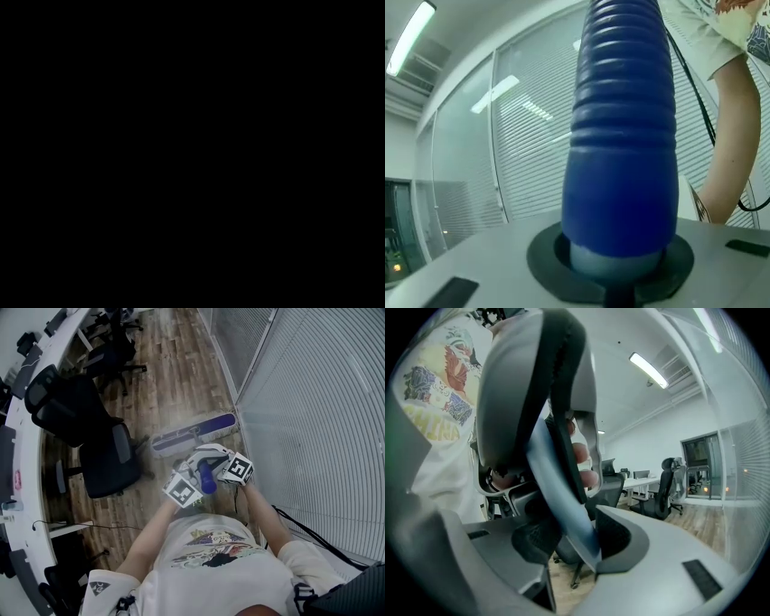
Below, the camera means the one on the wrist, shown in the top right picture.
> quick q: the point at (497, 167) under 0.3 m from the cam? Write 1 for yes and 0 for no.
0
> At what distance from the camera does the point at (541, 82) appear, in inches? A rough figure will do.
31
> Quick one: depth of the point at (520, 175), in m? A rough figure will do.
0.78
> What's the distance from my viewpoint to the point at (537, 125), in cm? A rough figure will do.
76
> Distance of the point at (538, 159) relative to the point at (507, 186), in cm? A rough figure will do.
28
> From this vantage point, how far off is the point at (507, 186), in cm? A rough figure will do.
81
